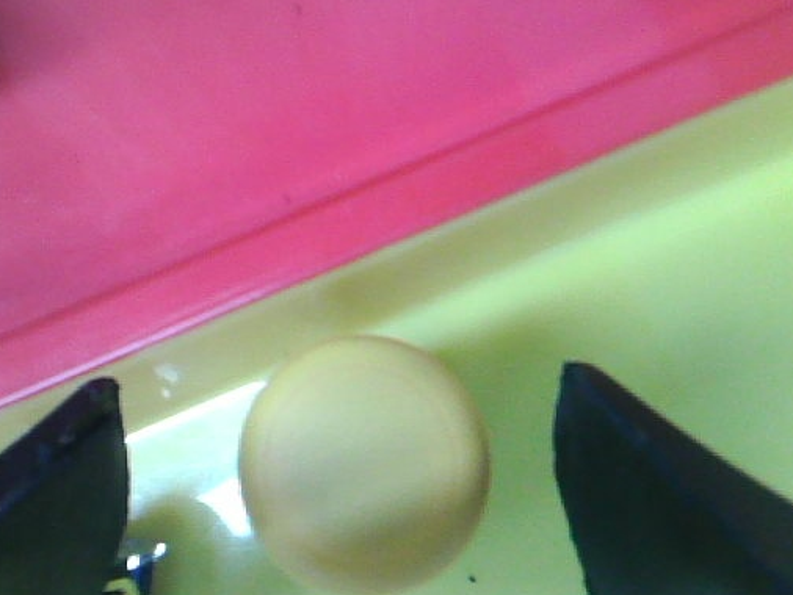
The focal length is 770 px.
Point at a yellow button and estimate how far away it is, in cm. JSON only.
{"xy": [364, 464], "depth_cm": 11.6}
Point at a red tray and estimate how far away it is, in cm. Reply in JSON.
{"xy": [232, 68], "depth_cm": 21.8}
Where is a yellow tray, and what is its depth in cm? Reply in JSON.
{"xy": [685, 270], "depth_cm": 19.4}
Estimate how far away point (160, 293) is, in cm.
17.3
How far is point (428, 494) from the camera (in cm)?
11.4
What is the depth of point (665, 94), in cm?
17.4
